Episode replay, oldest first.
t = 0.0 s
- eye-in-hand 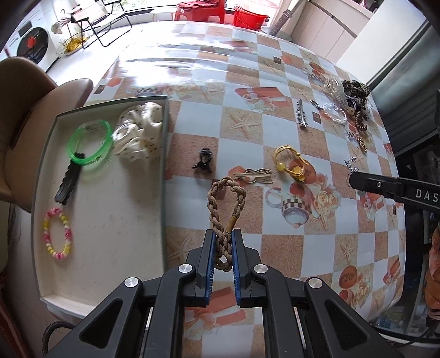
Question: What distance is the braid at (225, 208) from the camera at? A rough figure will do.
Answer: 218 millimeters

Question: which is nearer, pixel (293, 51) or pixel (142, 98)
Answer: Pixel (142, 98)

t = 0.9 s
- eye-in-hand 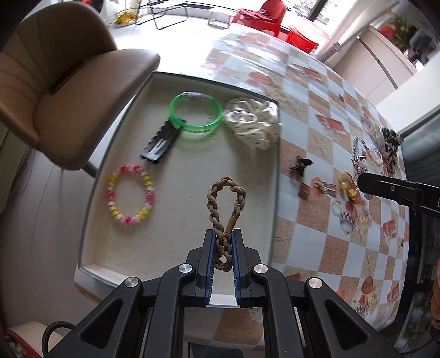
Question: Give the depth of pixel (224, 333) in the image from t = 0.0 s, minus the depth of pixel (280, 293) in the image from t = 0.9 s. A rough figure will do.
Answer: 100 millimeters

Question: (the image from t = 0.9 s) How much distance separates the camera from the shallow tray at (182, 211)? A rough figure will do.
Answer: 203 millimeters

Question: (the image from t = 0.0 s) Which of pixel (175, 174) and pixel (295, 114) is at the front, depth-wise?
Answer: Pixel (175, 174)

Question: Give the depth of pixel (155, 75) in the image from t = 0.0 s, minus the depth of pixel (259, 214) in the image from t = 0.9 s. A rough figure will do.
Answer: 54 millimeters

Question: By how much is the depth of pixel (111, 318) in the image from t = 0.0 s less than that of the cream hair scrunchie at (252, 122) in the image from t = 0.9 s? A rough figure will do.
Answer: 170 millimeters

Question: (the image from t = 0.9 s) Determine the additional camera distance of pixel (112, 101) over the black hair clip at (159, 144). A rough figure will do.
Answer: 167 millimeters

